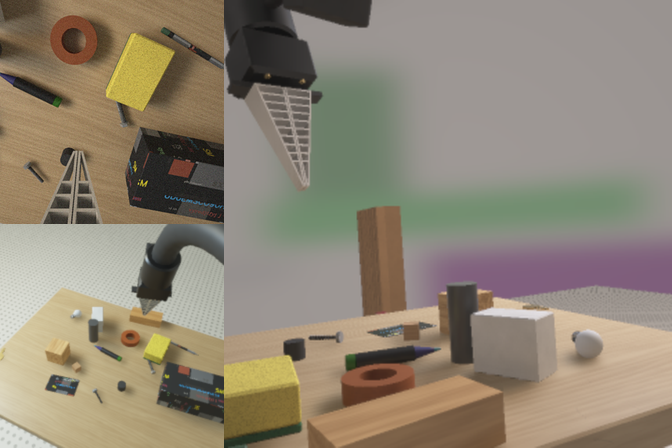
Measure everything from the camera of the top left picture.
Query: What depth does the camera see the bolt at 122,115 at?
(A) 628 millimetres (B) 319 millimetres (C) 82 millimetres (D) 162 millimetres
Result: B
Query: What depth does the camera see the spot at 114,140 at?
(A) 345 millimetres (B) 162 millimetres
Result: A
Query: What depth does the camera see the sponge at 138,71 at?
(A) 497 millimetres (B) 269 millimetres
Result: B
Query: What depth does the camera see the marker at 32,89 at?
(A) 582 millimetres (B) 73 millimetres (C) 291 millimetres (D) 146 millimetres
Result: C
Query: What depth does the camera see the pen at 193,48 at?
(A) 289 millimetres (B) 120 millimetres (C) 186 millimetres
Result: A
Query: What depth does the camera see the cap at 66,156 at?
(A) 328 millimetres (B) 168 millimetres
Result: A
